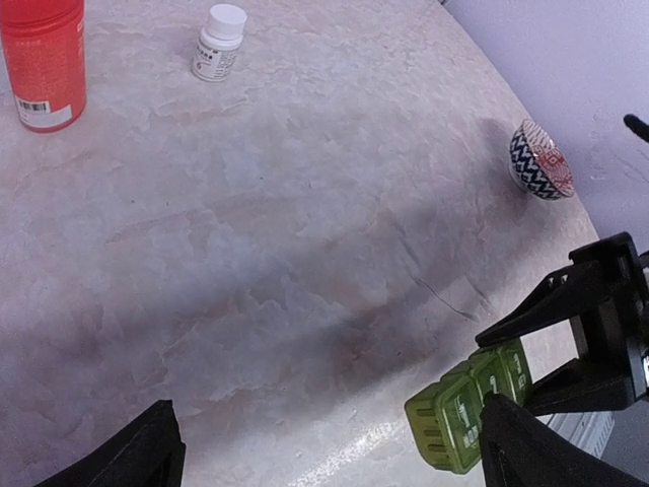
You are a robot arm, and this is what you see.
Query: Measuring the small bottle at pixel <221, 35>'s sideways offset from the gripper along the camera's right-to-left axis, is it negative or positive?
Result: Positive
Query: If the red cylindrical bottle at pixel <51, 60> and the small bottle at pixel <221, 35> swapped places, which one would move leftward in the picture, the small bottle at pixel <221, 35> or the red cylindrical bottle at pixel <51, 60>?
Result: The small bottle
